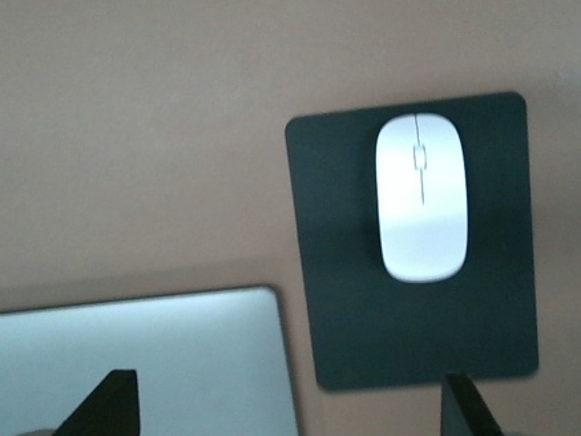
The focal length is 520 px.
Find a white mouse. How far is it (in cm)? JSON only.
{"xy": [422, 204], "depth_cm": 34.1}
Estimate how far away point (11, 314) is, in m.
0.39
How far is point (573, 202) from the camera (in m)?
0.35
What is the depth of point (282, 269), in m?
0.37
